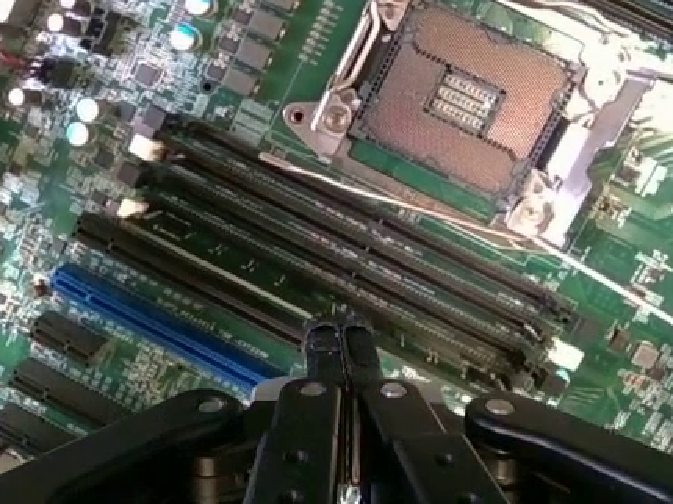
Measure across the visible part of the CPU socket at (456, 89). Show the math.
Real size ≈ 8.3 cm
Endpoints: (351, 39), (592, 155)
Size in the image = √((592 - 351)² + (155 - 39)²) = 267 px
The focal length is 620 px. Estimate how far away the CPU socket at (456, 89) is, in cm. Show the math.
Distance = focal length × real size / size in the image = 620 × 8.3 / 267 = 19.3 cm
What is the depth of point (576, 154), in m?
0.191
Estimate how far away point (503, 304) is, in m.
0.203
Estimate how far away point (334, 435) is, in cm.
9.2
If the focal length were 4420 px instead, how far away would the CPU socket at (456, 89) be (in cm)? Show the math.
Distance = focal length × real size / size in the image = 4420 × 8.3 / 267 = 137.4 cm
